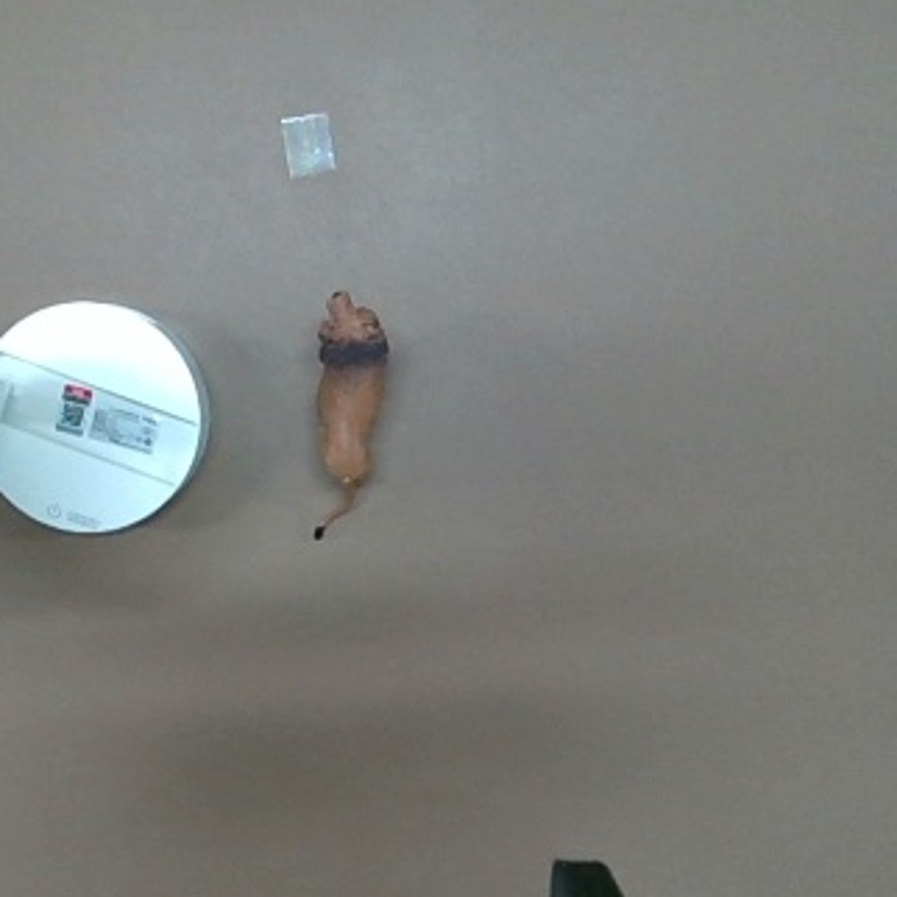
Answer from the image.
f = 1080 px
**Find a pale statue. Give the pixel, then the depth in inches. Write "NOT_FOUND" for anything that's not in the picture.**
NOT_FOUND

